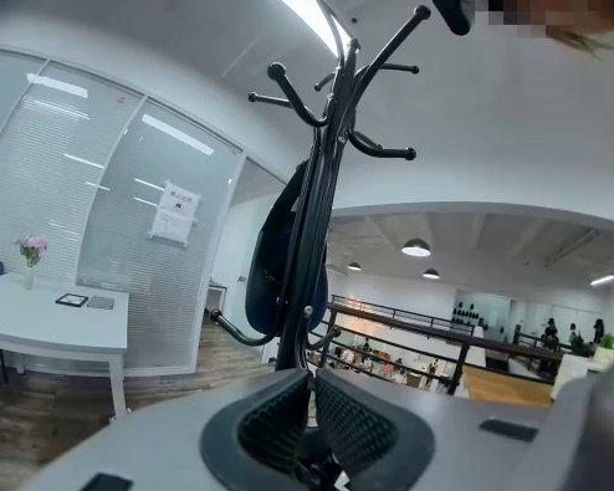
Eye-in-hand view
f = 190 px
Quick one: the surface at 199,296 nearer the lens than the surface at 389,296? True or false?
true
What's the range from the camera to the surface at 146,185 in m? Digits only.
1.25
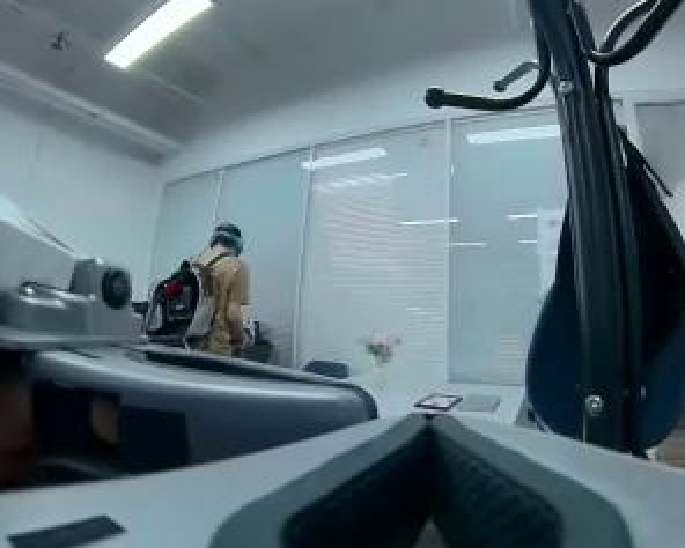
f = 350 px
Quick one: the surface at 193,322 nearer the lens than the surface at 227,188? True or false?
true
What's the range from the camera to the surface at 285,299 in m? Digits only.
2.67
